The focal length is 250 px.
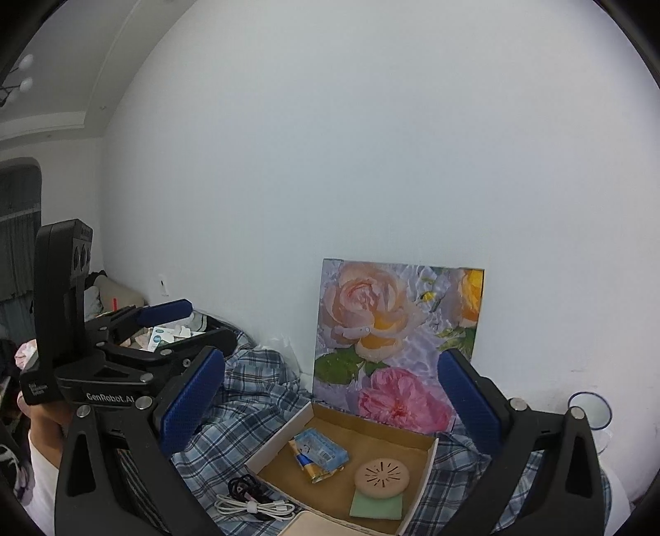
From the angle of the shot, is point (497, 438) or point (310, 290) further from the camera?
point (310, 290)

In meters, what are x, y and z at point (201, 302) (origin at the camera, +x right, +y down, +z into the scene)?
(-0.431, 0.093, 0.781)

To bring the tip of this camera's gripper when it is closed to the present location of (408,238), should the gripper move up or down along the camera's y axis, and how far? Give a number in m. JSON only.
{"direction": "up", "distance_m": 0.099}

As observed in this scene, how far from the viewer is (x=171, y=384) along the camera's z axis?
0.252 ft

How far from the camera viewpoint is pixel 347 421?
0.39m

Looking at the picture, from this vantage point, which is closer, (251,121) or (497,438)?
(497,438)

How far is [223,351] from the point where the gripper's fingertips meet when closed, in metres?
0.07

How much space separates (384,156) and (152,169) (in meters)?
1.09

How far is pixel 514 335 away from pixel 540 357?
0.247 ft

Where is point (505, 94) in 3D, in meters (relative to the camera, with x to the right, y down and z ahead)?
(0.298, -0.305, 0.265)

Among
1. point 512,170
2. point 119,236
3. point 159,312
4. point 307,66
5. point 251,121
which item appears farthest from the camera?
point 119,236

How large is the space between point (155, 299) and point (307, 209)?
1011 millimetres

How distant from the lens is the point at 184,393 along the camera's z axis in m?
0.07

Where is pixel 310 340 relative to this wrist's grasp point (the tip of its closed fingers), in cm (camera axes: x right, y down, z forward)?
(-4.2, 11.2, 43.1)

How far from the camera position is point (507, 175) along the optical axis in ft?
1.00

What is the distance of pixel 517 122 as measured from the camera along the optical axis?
0.27m

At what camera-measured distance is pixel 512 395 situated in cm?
34.7

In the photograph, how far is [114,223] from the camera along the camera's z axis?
1.41 meters

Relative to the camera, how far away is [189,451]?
31.6 centimetres

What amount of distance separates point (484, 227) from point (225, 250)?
0.63 meters

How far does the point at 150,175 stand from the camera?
3.005 ft

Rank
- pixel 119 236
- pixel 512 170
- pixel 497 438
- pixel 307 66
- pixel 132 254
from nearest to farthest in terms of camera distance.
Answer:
pixel 497 438
pixel 512 170
pixel 307 66
pixel 132 254
pixel 119 236

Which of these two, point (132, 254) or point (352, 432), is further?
point (132, 254)

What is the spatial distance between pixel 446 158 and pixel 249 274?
20.45 inches

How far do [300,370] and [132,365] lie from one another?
538 mm

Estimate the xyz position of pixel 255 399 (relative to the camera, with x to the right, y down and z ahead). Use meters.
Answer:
(-0.156, 0.264, 0.478)

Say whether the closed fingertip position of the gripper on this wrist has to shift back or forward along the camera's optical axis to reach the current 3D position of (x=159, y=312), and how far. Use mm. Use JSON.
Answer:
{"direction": "forward", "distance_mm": 63}
